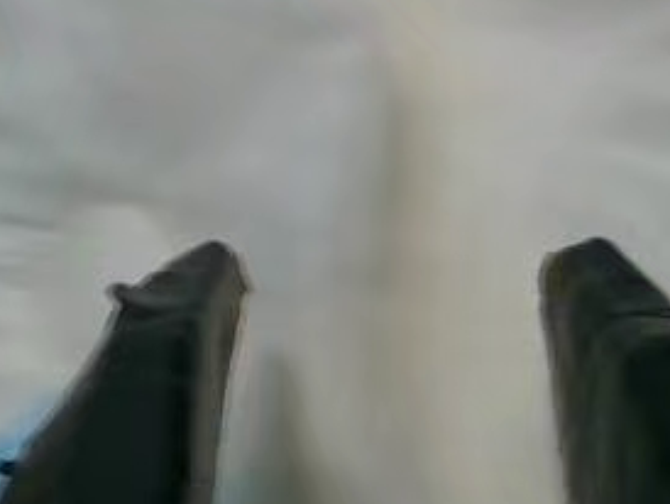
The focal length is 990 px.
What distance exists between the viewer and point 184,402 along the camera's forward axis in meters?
0.08

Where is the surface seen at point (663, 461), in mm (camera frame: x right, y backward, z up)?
(24, -75, -15)

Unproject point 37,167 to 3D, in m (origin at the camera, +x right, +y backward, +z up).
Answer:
(-0.058, -0.190, 0.017)

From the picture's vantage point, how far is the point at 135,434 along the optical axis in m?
0.08

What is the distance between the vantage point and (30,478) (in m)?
0.07

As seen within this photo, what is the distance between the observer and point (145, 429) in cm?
7.6

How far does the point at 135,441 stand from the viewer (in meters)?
0.08

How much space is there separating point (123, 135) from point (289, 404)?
78 mm

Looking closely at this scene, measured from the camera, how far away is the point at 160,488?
0.07 metres

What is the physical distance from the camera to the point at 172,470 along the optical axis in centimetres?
7.4

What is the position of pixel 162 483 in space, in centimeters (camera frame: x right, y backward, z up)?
(-1.3, -7.3, -1.7)

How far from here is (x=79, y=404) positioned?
79 mm

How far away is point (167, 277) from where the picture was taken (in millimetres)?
100
